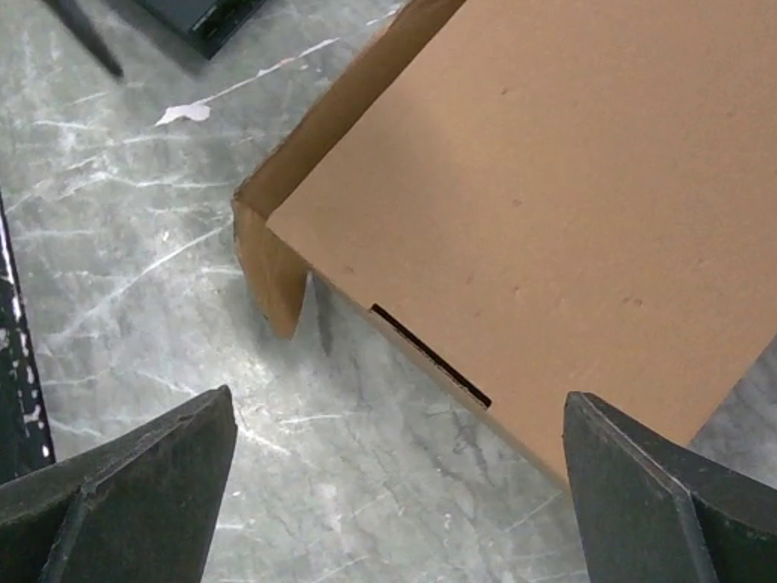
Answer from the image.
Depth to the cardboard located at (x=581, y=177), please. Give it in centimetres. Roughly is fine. 25 cm.
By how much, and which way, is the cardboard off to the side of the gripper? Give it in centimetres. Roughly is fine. Right: 7 cm.
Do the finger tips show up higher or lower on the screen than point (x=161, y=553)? Higher.
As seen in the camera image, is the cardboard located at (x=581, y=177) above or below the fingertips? Above.
